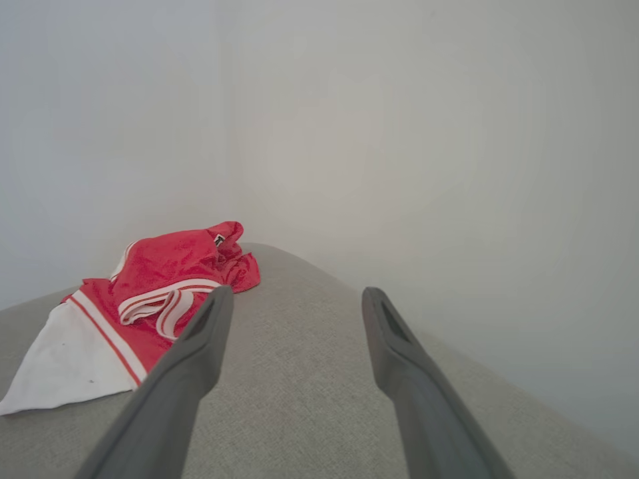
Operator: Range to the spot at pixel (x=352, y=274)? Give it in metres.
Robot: 0.686 m
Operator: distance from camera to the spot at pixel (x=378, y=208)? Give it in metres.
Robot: 0.596 m
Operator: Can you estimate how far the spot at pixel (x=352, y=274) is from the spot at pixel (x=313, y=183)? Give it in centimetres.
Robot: 20.8 cm
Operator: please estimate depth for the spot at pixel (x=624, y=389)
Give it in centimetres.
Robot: 39.7 cm
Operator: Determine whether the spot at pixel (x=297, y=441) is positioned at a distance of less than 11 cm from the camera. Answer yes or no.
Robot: no
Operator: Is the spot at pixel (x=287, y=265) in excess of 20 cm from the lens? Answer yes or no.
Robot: yes
